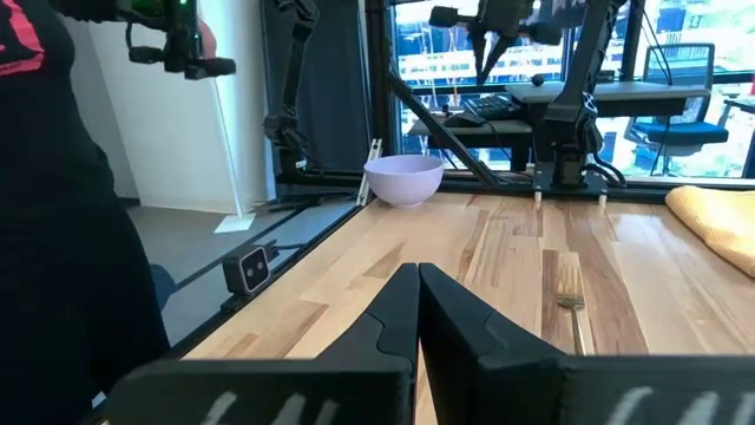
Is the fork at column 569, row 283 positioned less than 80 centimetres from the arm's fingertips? yes
